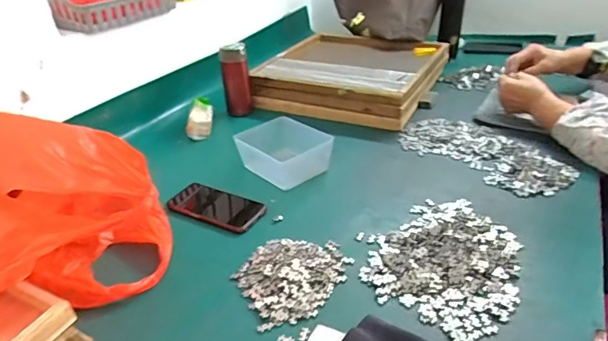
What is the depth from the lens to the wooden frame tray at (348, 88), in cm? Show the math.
Edge pixels: (249, 72), (433, 86)
True size across the line of sight ≈ 48.0 cm
Size in pixels = √((433 - 249)² + (86 - 72)²) = 185 px
Focal length ≈ 440 px
Distance from the camera = focal length · true size / size in pixels = 440 · 48.0 / 185 = 114.2 cm
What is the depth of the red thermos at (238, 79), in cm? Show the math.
Edge pixels: (231, 44), (241, 117)
True size across the line of sight ≈ 17.5 cm
Size in pixels = √((241 - 231)² + (117 - 44)²) = 74 px
Distance from the camera = focal length · true size / size in pixels = 440 · 17.5 / 74 = 104.1 cm
